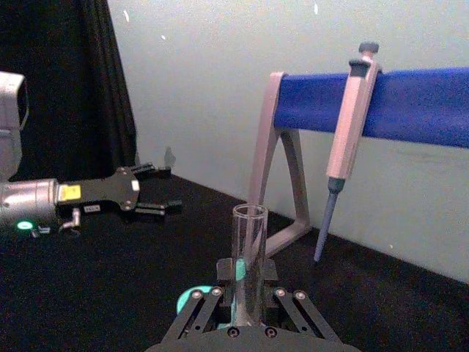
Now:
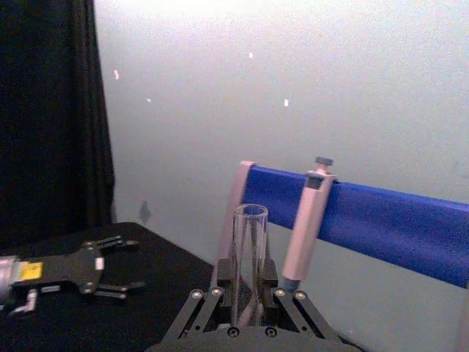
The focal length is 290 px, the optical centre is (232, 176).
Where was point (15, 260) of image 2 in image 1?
[55, 183]
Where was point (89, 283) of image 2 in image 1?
[128, 202]
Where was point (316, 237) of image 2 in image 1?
[361, 134]
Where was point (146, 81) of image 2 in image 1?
[159, 16]
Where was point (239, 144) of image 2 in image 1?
[265, 67]
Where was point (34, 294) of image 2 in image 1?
[77, 212]
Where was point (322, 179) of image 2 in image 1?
[369, 66]
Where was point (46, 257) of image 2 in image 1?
[83, 181]
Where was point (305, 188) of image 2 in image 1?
[350, 79]
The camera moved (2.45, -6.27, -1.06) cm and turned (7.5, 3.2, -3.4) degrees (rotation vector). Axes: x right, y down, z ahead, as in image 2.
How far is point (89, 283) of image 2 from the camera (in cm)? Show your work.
In image 1: (128, 202)
Lens distortion: small
Corrected for the turn = (128, 202) rotated by (-7.5, -3.2, 3.4) degrees = (104, 235)
Disparity in y = 235 - 283 = -48 px
Pixels from centre = 235 - 176 = 59 px
Depth = (focal length * move down - pixels from centre * move ahead) / disparity = (290 * (-6.27) - 59 * (-1.06)) / (-48) = (-1818.3 - (-62.54)) / (-48) = -1755.76 / (-48) = 36.6 cm
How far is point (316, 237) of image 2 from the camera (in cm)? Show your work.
In image 1: (361, 134)
Lens distortion: small
Corrected for the turn = (361, 134) rotated by (-7.5, -3.2, 3.4) degrees = (342, 180)
Disparity in y = 180 - 237 = -57 px
Pixels from centre = 180 - 176 = 4 px
Depth = (focal length * move down - pixels from centre * move ahead) / disparity = (290 * (-6.27) - 4 * (-1.06)) / (-57) = (-1818.3 - (-4.24)) / (-57) = -1814.06 / (-57) = 31.8 cm
